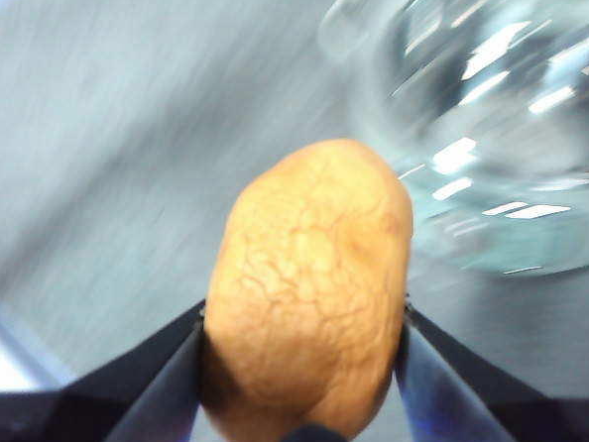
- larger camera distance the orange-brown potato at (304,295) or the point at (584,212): the point at (584,212)
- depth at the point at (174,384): 9.7 centimeters
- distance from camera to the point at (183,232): 43.2 centimeters
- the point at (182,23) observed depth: 58.5 centimeters
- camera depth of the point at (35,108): 56.4 centimeters
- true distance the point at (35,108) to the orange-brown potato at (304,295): 59.1 centimeters
